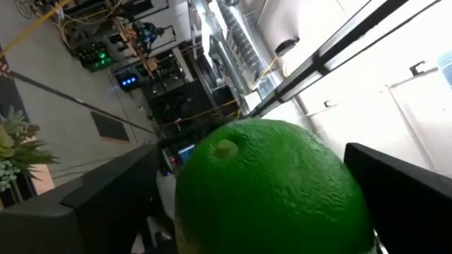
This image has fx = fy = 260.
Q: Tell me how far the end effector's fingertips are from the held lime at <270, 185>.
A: 3.7 cm
